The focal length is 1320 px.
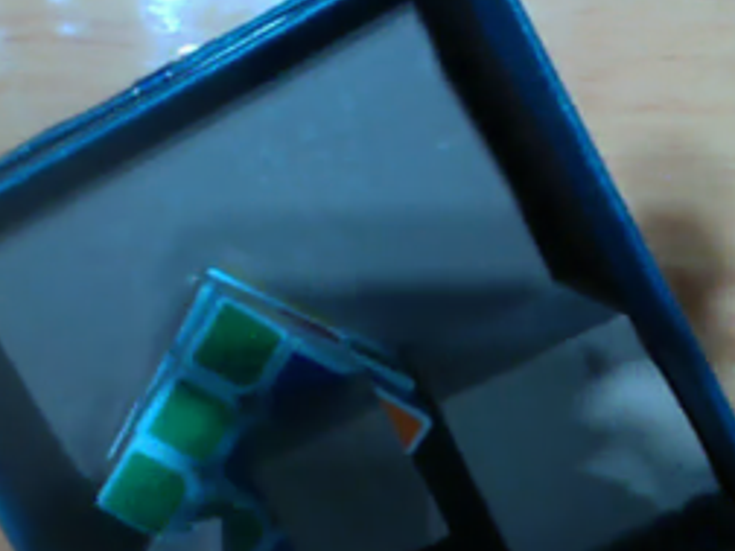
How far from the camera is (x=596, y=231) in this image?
11.76 inches

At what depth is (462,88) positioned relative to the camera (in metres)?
0.339

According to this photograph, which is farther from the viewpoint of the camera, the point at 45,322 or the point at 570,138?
the point at 45,322

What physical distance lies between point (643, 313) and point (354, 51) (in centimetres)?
9.9

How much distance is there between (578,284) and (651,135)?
45mm

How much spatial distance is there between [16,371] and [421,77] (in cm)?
13.0

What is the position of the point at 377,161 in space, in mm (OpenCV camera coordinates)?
(3, -29, 341)

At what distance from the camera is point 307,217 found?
34.1cm

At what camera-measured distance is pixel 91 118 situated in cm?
29.6

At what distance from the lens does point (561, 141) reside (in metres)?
0.285

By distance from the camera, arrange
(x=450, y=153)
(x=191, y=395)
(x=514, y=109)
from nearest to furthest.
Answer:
(x=191, y=395) → (x=514, y=109) → (x=450, y=153)

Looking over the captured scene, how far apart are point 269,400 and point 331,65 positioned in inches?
3.78

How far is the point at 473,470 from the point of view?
300 millimetres

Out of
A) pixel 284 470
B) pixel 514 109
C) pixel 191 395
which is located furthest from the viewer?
pixel 514 109

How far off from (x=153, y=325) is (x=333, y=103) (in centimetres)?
7.4

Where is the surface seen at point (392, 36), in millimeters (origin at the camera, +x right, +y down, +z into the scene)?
(6, -61, 337)

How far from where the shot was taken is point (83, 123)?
28.5cm

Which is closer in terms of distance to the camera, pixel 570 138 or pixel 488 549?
pixel 570 138

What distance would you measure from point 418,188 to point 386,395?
74 mm

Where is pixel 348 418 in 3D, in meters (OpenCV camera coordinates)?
(-0.004, 0.028, 0.262)

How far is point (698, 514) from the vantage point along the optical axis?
30.7 cm

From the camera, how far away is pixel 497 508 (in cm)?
30.2
